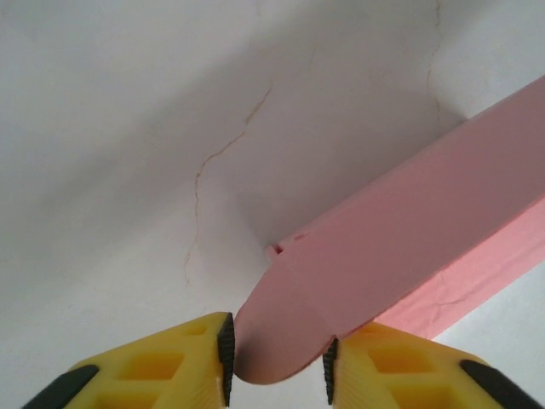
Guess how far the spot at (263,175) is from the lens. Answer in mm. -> 204 millimeters.
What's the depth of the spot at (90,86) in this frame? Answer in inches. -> 7.8 inches.
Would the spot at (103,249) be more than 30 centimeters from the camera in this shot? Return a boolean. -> False
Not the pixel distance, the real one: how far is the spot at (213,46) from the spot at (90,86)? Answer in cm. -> 7.7 centimeters.
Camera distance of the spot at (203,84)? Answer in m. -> 0.202 meters.
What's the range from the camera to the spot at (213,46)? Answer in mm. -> 203 millimeters.
